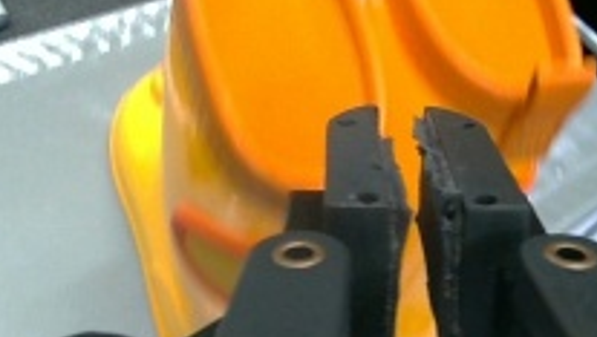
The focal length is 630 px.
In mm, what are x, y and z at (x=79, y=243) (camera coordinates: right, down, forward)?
(-114, 40, 342)

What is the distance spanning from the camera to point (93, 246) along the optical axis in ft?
1.118

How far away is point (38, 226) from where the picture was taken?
348mm

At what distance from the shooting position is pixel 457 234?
0.278ft

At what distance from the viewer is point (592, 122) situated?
0.400 meters

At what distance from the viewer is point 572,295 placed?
0.066m

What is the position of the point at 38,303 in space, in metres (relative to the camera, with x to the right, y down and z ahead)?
(-0.127, 0.067, 0.323)

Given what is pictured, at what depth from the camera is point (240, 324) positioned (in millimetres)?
64

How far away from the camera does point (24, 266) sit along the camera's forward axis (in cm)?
33.4

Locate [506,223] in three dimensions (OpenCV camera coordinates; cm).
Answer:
(2.8, 0.7, 8.1)

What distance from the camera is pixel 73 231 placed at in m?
0.346

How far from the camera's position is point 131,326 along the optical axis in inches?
12.28
